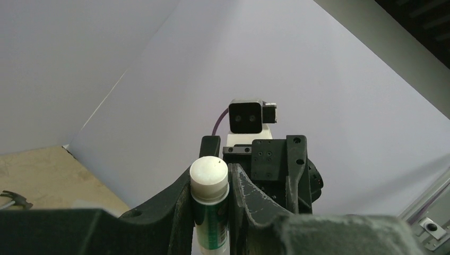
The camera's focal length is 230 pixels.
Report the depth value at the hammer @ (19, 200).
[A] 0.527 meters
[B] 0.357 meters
[A]
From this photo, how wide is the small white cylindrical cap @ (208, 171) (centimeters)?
1.7 centimeters
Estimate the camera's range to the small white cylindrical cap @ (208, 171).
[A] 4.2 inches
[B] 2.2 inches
[A]
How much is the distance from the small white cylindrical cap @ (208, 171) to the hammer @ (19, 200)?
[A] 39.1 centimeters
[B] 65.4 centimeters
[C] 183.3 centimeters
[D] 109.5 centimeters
[B]
